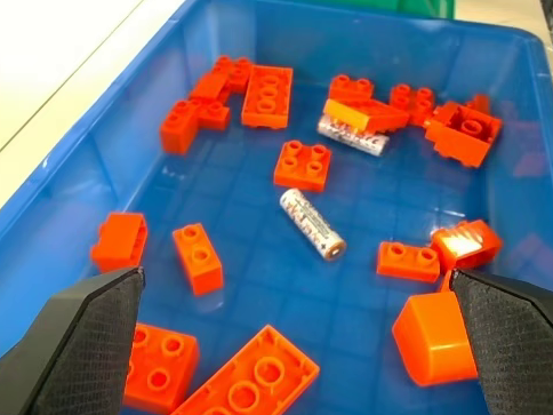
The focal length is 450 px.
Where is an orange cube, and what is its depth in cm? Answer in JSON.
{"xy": [163, 356], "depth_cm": 18.7}
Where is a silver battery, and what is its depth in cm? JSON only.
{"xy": [314, 226], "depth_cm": 24.0}
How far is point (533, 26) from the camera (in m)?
0.42
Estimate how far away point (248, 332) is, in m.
0.21
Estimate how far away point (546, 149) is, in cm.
21.3
